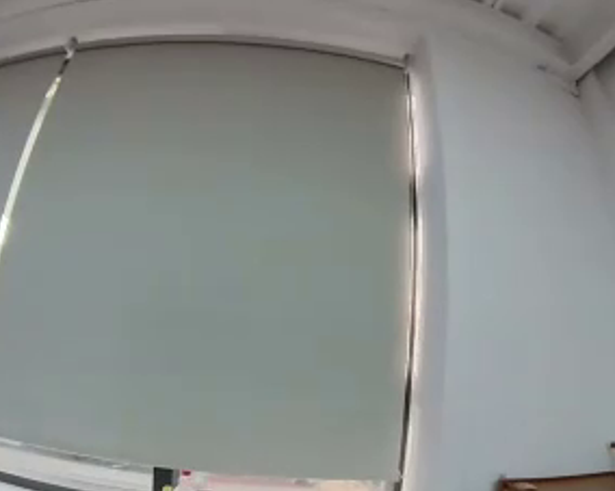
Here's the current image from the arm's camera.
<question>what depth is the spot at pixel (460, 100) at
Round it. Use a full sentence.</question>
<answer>In camera coordinates, the spot at pixel (460, 100) has a depth of 138 cm.</answer>
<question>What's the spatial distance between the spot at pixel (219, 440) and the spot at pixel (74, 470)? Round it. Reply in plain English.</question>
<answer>Straight-line distance, the spot at pixel (219, 440) to the spot at pixel (74, 470): 73 cm.</answer>
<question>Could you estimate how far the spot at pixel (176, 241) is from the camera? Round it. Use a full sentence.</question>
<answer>The camera is separated from the spot at pixel (176, 241) by 119 cm.</answer>
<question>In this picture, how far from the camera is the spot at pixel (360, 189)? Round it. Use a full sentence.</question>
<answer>In camera coordinates, the spot at pixel (360, 189) has a depth of 137 cm.</answer>
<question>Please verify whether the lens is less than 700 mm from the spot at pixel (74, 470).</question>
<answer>no</answer>
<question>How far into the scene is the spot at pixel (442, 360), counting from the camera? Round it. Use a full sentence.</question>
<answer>The camera sees the spot at pixel (442, 360) at a depth of 99 cm.</answer>
